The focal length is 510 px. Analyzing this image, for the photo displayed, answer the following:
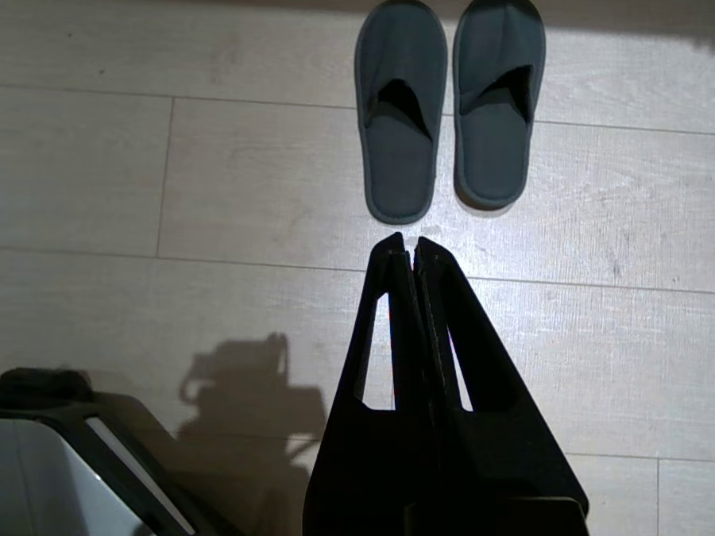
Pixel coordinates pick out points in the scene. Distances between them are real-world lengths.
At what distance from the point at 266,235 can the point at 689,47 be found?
1.882 feet

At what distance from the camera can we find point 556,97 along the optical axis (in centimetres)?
62.0

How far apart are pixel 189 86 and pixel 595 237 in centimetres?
52.1

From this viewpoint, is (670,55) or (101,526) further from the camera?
(670,55)

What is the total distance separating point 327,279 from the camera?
0.600 meters

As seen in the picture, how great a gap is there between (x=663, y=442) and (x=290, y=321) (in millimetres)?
457

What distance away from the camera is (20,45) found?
626 millimetres

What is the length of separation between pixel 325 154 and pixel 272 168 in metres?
0.065

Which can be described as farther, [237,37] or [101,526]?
[237,37]

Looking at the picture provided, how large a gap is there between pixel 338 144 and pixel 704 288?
1.548 feet

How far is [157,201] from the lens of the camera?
0.609 meters

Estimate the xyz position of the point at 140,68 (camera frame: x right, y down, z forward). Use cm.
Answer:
(-26.3, -24.1, 62.3)

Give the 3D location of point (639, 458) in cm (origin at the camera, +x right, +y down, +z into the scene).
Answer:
(32.6, 22.1, 57.9)

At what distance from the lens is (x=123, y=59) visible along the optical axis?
0.625m

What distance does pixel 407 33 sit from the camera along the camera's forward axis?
0.588m

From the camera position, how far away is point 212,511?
567mm

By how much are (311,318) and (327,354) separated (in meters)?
0.045

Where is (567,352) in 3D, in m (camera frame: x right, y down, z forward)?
(0.246, 0.099, 0.592)

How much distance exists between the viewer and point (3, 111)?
2.028 feet

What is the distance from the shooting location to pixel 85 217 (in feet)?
1.990
